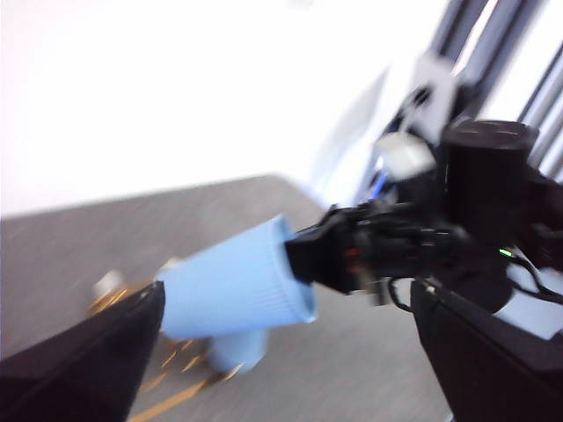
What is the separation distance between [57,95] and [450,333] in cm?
80.1

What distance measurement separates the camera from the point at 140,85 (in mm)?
820

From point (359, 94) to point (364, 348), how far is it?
0.92 metres

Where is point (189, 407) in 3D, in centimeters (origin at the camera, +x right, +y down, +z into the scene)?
(-13.5, 26.9, 55.0)

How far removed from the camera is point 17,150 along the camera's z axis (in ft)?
2.37

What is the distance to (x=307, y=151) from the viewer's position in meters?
1.35

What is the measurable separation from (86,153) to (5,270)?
27.7 centimetres

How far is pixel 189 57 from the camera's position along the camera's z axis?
86.1 centimetres

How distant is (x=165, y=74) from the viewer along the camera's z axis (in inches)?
33.30

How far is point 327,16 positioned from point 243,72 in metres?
0.29

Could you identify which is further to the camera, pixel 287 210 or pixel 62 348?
pixel 287 210

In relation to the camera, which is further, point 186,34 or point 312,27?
point 312,27

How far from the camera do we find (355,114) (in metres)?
1.43

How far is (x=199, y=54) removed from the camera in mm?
874

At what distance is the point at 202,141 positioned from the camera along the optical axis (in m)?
1.02

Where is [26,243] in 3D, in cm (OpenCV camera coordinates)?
(-46.3, 5.7, 71.2)

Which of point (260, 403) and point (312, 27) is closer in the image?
point (260, 403)
